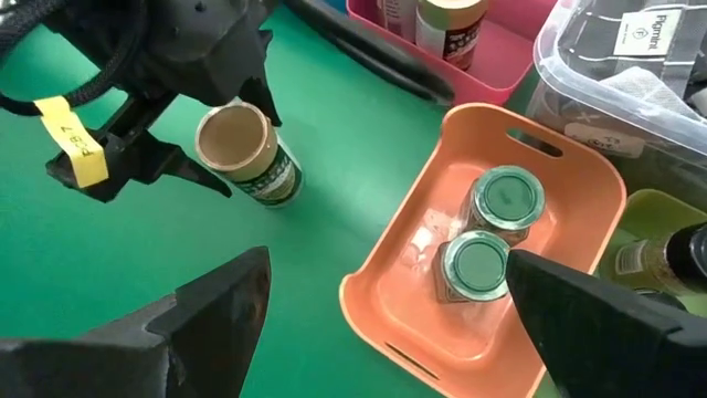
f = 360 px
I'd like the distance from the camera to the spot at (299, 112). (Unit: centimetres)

Around 40.5 centimetres.

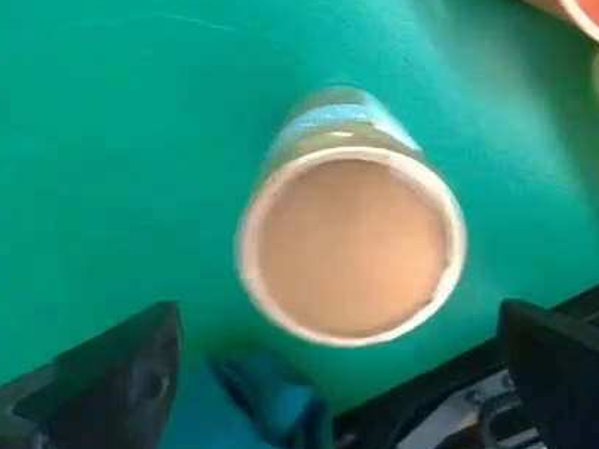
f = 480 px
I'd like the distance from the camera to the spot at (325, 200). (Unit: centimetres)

Around 12.2 centimetres.

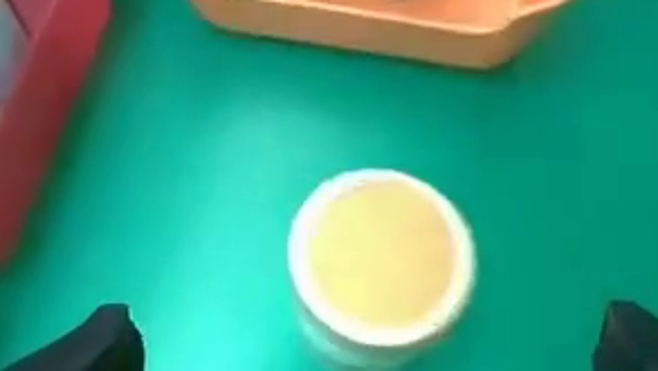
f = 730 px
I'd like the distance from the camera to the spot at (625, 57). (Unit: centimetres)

Around 39.6 centimetres.

